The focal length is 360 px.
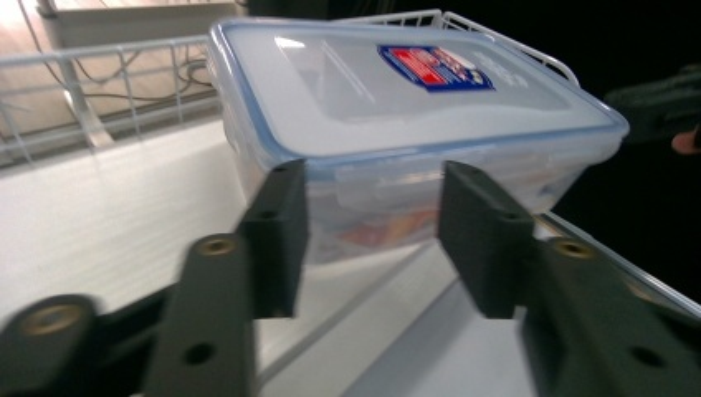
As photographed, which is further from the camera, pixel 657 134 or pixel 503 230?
pixel 657 134

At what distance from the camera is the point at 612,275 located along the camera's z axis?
0.066m

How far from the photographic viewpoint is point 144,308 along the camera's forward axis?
0.071 metres

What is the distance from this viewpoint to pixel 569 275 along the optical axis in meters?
0.065

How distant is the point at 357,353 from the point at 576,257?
294 millimetres

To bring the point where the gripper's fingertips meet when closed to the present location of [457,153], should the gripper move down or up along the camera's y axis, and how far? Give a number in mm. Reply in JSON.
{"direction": "up", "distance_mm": 23}

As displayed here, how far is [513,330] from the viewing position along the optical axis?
15.83 inches

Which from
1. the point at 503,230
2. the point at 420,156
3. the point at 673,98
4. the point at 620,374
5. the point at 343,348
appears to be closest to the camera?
the point at 620,374

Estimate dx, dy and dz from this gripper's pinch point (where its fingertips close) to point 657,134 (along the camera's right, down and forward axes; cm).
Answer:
(16.8, -3.9, 9.5)

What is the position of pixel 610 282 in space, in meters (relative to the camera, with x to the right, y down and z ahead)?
(0.047, 0.015, 0.064)

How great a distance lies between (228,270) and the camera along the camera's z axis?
0.226 ft

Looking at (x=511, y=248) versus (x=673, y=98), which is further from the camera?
(x=673, y=98)

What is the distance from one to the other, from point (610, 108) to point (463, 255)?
184 millimetres

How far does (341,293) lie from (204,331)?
327mm

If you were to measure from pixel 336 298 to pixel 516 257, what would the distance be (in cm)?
30.4

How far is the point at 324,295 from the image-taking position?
367mm

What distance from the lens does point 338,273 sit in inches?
15.31

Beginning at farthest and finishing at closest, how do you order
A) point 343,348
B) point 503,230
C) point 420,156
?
point 343,348
point 420,156
point 503,230

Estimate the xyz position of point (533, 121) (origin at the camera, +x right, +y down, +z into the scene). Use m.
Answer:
(0.102, -0.043, 0.199)

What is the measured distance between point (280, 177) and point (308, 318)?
10.75 inches

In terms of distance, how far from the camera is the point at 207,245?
7.8 cm

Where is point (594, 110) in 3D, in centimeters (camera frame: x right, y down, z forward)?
(14.9, -5.4, 21.7)

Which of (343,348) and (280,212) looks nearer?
(280,212)

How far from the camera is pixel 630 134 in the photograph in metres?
0.209

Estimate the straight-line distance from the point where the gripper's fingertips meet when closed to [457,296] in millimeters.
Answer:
345

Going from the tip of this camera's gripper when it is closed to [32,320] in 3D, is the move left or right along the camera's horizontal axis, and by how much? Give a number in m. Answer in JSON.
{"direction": "left", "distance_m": 0.061}

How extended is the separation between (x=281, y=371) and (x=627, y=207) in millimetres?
787
